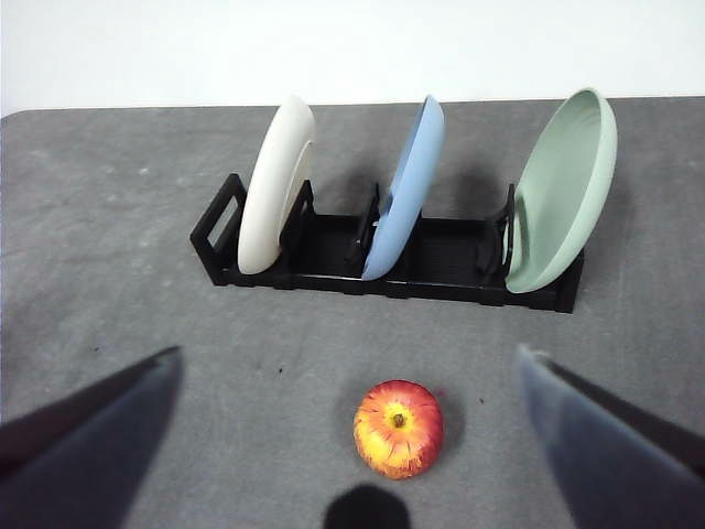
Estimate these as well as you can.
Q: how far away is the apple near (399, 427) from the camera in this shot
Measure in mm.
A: The apple near (399, 427) sits about 377 millimetres away.
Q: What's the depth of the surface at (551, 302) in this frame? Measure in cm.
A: About 49.6 centimetres from the camera.
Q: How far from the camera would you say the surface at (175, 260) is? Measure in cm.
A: Its depth is about 63.1 centimetres.
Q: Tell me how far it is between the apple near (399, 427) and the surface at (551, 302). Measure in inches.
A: Estimated: 8.6 inches.
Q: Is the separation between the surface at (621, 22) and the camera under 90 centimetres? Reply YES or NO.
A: YES
